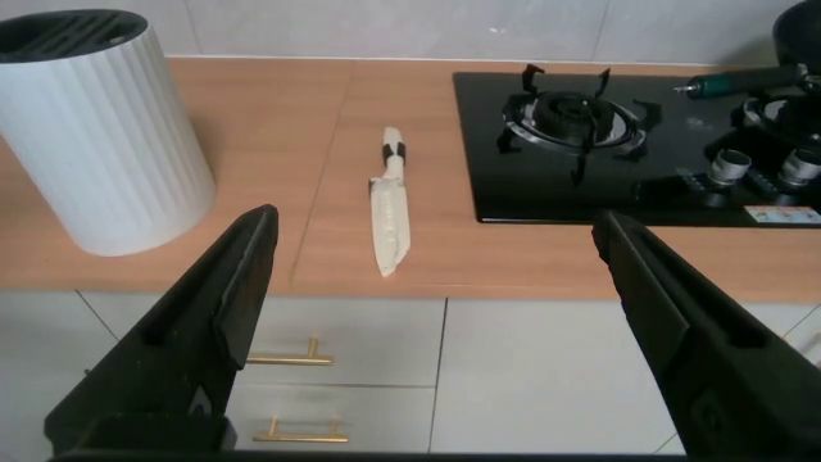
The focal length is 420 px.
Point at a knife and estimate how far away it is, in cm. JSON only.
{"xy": [390, 204], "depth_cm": 48.8}
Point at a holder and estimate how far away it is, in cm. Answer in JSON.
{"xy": [110, 128], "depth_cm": 37.9}
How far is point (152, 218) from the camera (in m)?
0.435
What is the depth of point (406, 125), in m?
0.636
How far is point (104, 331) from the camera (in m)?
0.471
